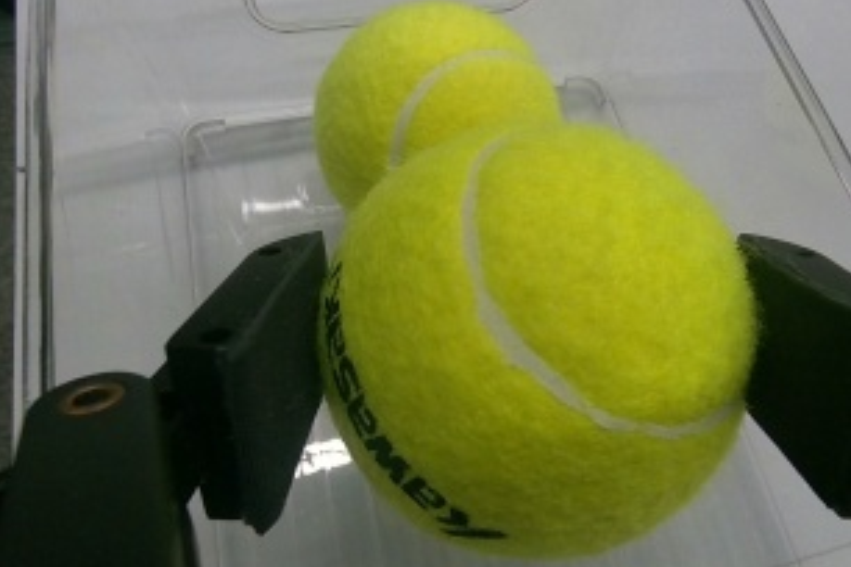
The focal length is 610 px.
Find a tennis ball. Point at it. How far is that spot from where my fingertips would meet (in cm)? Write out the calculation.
Where the fingertips would meet: pixel (516, 301), depth ≈ 10.8 cm
Tennis ball: pixel (535, 334), depth ≈ 7.6 cm
Ahead = object depth - fingertip depth = 7.6 - 10.8 = -3.2 cm
Right of the fingertips ≈ 0.1 cm
Down from the fingertips ≈ 0.6 cm
Total distance = sqrt(ahead^2 + right^2 + down^2) = sqrt((-3.2)^2 + 0.1^2 + 0.6^2) = 3.3 cm
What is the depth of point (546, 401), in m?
0.08
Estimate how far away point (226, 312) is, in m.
0.08
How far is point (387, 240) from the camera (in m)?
0.08
